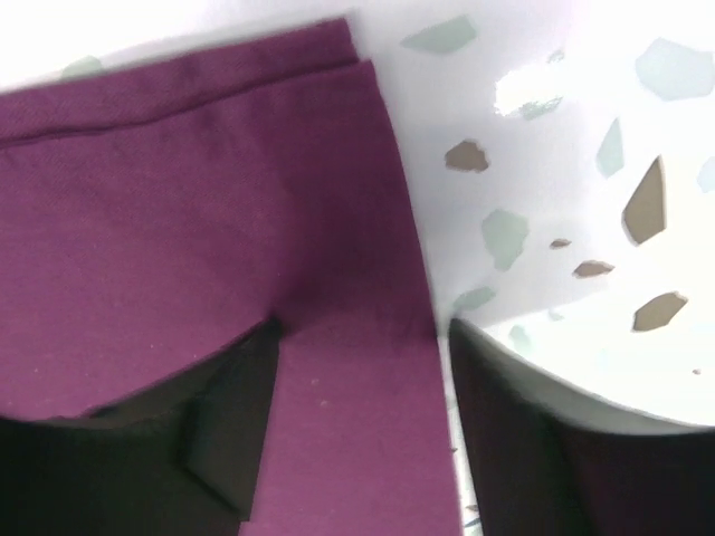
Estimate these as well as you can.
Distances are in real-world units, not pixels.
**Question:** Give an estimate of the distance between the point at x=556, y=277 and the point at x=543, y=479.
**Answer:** 3.2 inches

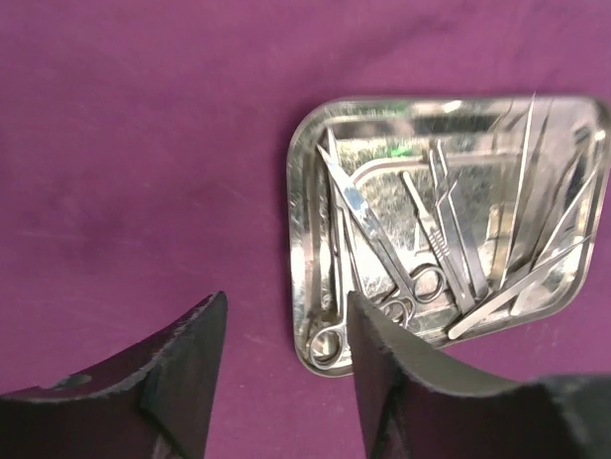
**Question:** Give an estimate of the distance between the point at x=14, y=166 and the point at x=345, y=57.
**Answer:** 6.3 inches

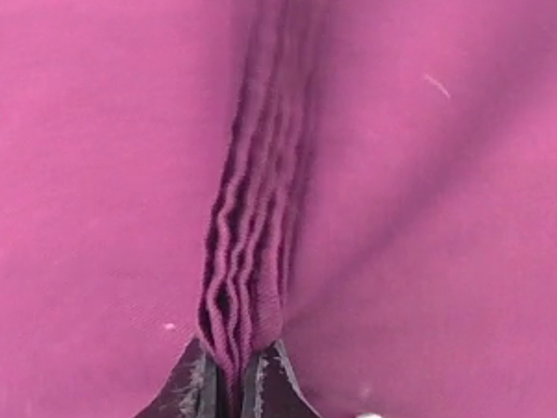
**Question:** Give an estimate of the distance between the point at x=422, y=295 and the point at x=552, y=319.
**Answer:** 1.2 inches

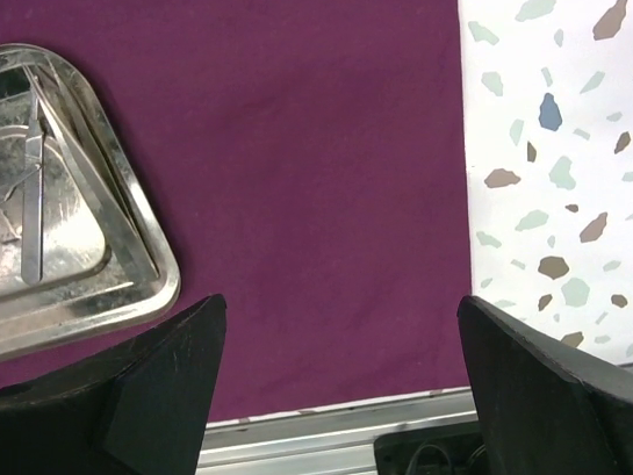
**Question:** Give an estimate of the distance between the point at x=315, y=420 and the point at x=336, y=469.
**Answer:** 2.1 inches

